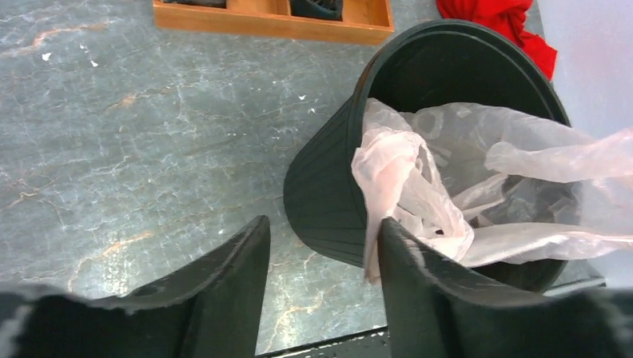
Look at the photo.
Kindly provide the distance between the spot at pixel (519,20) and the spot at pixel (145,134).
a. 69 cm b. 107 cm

a

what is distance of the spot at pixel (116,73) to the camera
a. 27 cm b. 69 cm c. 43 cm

c

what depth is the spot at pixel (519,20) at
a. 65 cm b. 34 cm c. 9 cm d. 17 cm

a

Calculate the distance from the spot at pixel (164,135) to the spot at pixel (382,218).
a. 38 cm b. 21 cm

a

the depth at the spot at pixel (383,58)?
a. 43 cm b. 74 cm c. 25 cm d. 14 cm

c

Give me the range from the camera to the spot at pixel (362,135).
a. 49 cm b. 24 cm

b

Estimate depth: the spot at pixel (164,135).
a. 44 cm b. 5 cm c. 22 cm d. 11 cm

a

